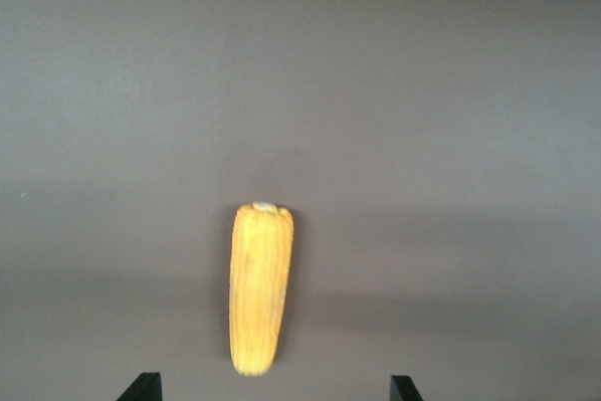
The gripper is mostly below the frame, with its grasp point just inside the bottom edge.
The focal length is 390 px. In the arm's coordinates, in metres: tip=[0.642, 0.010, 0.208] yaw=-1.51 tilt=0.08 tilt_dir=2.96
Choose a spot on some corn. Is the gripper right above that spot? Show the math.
Corn: at (263, 226)
Spot straight below the gripper: (295, 264)
Gap right in the image ≈ -0.024 m
Gap up in the image ≈ 0.044 m
Image right, in the arm's axes = (cos(yaw), sin(yaw)) = (cos(-1.51), sin(-1.51)) = (0.061, -0.998)
Image up, in the arm's axes = (-sin(yaw), cos(yaw)) = (0.998, 0.061)
Move = gap right · image right + gap up · image up = -0.024 · (0.061, -0.998) + 0.044 · (0.998, 0.061) = (0.042, 0.027) m
New position = tip + move = (0.642, 0.010) + (0.042, 0.027) = (0.684, 0.037) m
Length of the move = √(0.042² + 0.027²) = 0.050 m
Lined up (within 0.02 m)? 0.050 ≥ 0.02, so no
